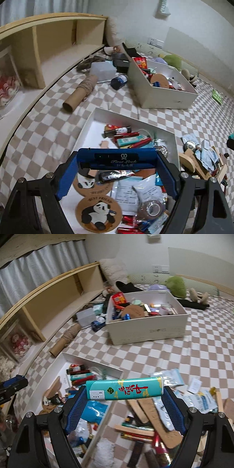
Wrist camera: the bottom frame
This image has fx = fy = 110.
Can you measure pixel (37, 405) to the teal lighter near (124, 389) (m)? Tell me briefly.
That's roughly 0.391 metres.
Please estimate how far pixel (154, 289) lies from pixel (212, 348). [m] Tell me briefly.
About 0.502 metres, straight-line.
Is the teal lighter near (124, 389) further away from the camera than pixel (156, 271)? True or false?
false
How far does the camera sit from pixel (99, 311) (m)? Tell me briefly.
Its depth is about 0.638 metres.
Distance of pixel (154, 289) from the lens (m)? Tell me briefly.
0.611 metres.
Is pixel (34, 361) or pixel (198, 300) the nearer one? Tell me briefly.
The nearer one is pixel (34, 361).
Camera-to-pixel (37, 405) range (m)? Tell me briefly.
0.292 metres, roughly.
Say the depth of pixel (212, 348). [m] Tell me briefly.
About 0.332 metres.
